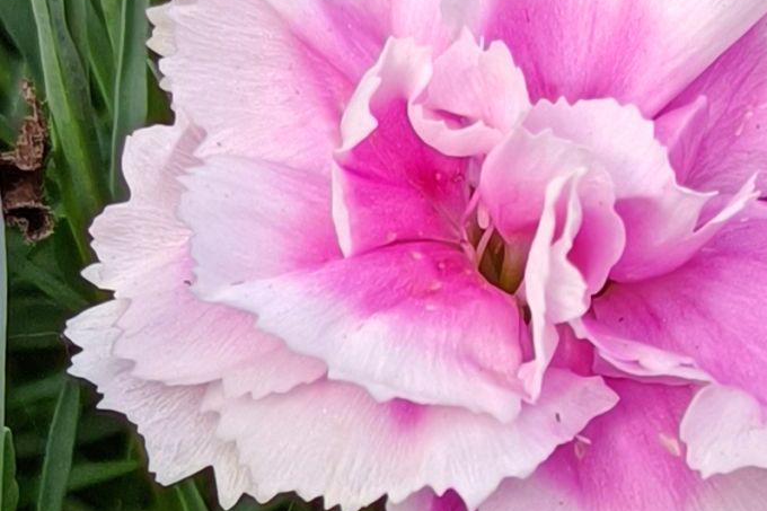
The spot at (232,327) sits 12 centimetres from the camera.
The depth of the white and pink carnation at pixel (534,234) is 13 centimetres.
The picture puts the pink petal at pixel (399,442) at a depth of 12 centimetres.
The depth at the spot at (422,209) is 13 centimetres.
In the real scene, the spot at (238,364) and the white and pink carnation at pixel (534,234) are separated by 2 centimetres, point to point.
The vector from the spot at (267,155) to the spot at (232,327) has a length of 1 centimetre.
Seen from the camera, the spot at (267,155) lies at a depth of 13 centimetres.
The depth of the spot at (238,364) is 12 centimetres.
